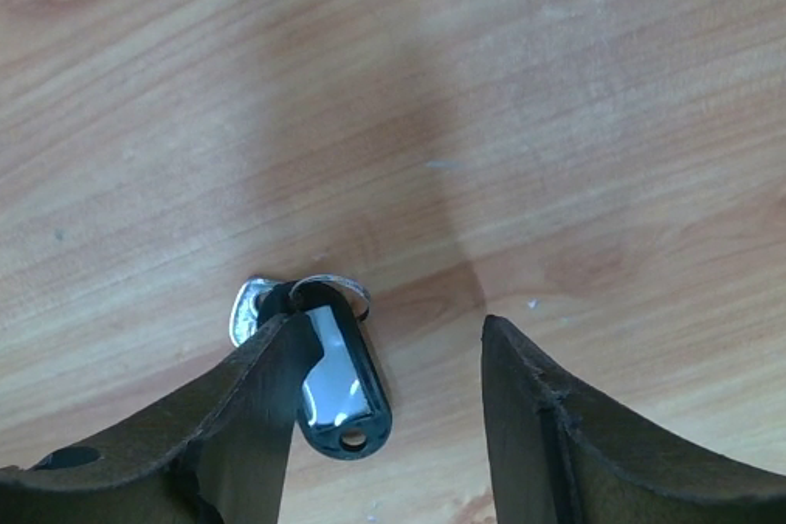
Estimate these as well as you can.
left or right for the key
left
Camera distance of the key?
15.8 centimeters
